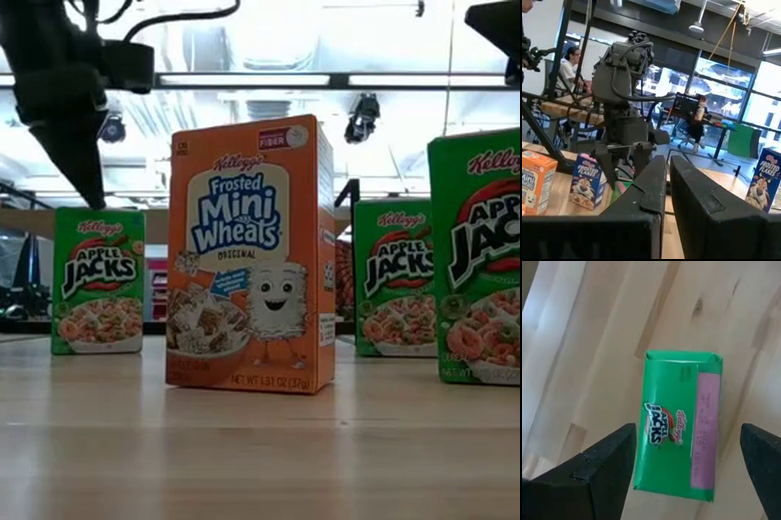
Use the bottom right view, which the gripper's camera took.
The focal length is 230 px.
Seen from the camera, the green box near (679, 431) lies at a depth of 11.1 cm.
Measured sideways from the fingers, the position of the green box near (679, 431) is 0.4 cm to the left.
